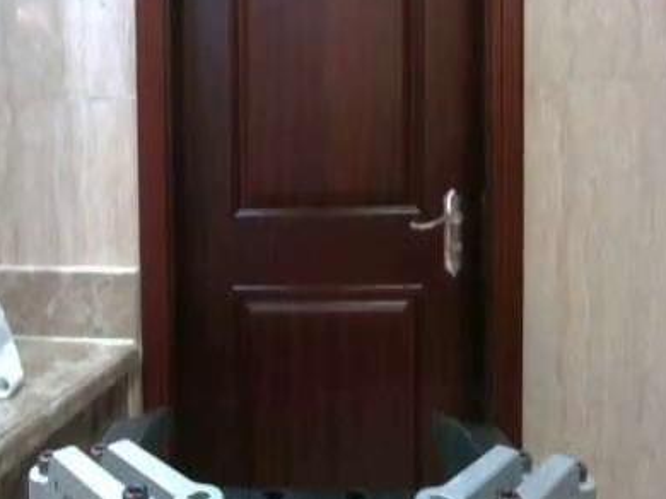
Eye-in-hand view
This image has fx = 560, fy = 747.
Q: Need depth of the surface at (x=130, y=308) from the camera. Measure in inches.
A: 46.3 inches.
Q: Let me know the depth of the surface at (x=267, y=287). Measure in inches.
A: 51.1 inches.
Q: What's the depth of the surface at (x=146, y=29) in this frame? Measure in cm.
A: 115.3 centimeters.
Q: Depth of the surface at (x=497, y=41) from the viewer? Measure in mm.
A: 1191 millimeters.
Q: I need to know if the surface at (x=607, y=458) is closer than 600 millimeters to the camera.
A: No.
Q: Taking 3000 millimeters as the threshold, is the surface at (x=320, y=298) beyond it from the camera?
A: No.
